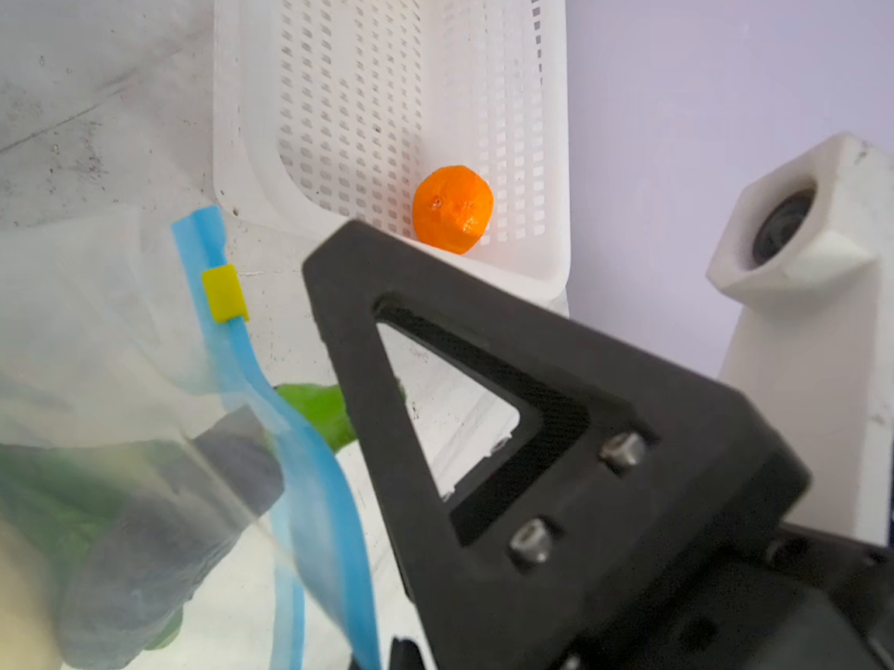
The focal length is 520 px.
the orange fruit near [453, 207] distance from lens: 37.9 centimetres.
